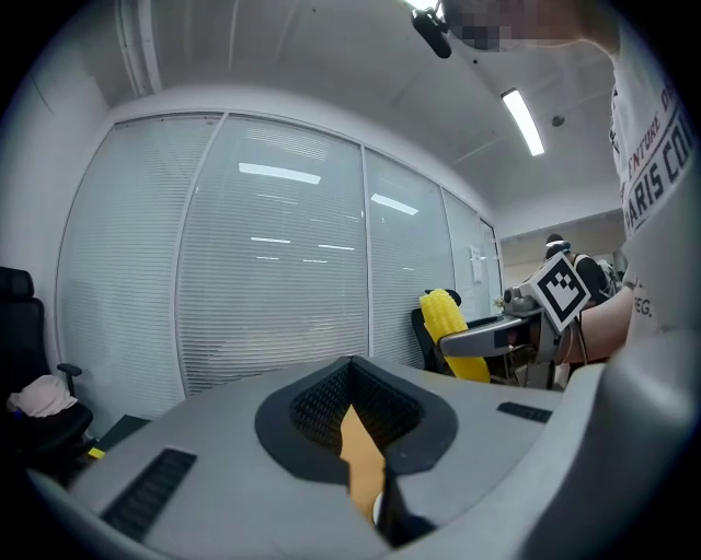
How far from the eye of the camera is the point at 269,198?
82.3 centimetres

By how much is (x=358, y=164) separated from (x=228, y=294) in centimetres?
124.6

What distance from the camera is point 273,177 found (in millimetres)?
838

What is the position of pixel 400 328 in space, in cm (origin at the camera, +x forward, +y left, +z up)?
(111.6, -35.1, -35.8)

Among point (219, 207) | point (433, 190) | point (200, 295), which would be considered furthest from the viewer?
point (433, 190)

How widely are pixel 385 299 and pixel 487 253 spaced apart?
2.273 meters

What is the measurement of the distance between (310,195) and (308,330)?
798 millimetres

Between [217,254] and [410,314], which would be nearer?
[217,254]

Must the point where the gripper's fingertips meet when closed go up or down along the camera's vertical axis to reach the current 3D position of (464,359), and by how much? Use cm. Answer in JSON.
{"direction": "down", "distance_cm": 3.5}

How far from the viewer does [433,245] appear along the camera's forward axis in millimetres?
1399

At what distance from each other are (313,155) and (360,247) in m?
0.727

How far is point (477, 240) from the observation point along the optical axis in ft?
6.371

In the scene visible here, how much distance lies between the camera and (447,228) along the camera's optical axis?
5.144 ft

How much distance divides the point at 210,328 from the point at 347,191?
1.137 m

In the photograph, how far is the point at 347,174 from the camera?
107.7 cm

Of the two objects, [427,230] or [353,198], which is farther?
[427,230]

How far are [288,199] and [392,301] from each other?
926 mm

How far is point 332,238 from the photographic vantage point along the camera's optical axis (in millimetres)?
970

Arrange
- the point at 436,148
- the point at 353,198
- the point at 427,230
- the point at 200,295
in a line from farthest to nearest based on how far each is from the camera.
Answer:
the point at 436,148, the point at 427,230, the point at 353,198, the point at 200,295

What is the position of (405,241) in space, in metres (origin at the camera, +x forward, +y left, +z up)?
(1.238, -0.430, 0.291)

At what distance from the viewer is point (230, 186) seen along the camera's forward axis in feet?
2.372

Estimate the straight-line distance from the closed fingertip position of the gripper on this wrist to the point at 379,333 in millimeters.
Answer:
990

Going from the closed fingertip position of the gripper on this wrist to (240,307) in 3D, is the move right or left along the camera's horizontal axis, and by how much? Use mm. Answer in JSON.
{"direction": "left", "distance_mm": 543}

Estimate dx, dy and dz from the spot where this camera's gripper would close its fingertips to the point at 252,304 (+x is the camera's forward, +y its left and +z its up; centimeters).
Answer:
(62.9, 49.0, -7.7)

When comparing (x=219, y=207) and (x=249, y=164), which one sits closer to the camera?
(x=219, y=207)

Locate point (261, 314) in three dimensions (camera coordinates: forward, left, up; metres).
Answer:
(0.753, 0.443, -0.180)

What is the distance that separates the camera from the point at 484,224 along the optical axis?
90.03 inches
